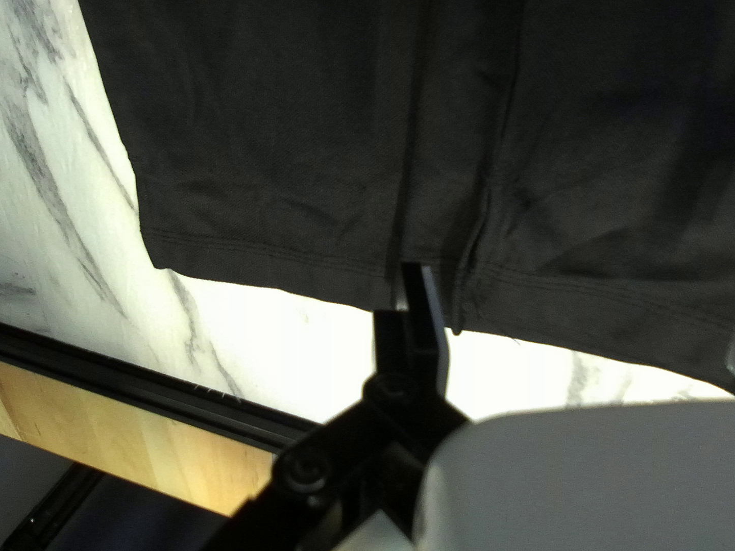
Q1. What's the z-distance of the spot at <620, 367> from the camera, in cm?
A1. The depth is 22.1 centimetres.

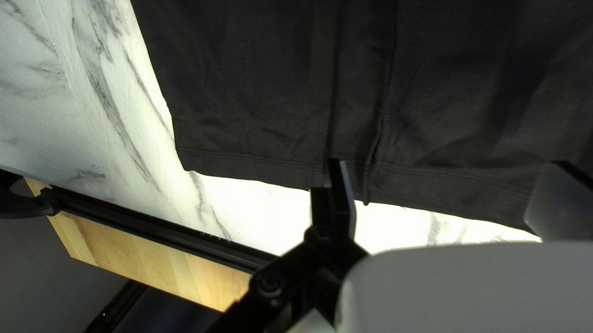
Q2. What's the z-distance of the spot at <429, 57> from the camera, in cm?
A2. The depth is 16.4 centimetres.

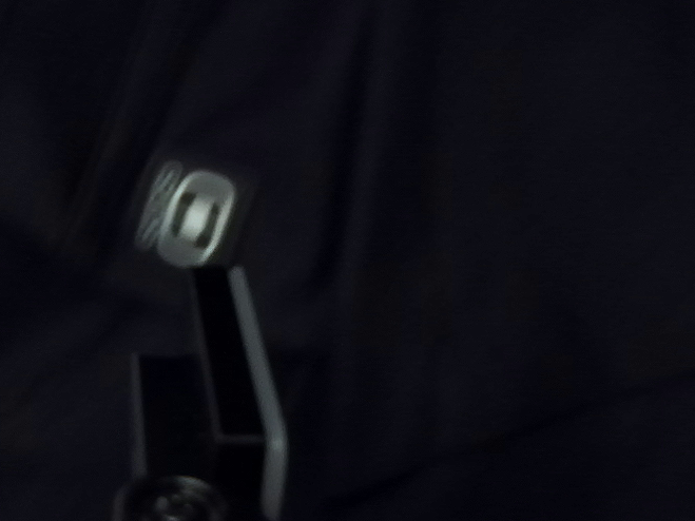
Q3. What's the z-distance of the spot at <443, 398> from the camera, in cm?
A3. The depth is 23.0 centimetres.

